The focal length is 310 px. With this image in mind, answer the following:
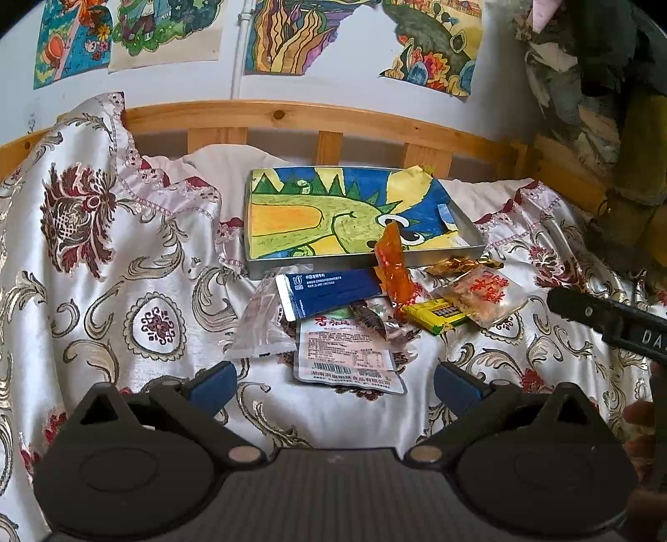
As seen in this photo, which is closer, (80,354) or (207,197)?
(80,354)

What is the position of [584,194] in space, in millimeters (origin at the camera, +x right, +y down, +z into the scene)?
(551, -211, 495)

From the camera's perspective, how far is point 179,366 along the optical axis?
0.728 ft

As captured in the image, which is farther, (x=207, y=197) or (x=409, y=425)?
(x=207, y=197)

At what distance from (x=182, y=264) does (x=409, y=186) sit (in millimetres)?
446

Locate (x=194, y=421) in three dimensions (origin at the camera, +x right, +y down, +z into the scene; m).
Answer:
(-0.037, 0.034, 0.069)

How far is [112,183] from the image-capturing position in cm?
34.3

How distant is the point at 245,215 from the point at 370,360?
27.6 centimetres

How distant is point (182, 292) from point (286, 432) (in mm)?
176

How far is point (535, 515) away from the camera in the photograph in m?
0.04

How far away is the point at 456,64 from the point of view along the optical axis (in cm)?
54.0

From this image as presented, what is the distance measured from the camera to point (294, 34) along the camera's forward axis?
45.8cm

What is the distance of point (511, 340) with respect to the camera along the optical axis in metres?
0.29

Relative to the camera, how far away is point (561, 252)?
0.44 metres

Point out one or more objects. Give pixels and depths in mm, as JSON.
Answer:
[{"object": "bed", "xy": [124, 292], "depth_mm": 246}, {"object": "tray", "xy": [467, 227], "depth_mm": 473}]

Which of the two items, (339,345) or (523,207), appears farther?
(523,207)

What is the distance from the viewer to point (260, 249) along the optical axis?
41.9 cm

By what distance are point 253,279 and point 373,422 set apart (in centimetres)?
22.8
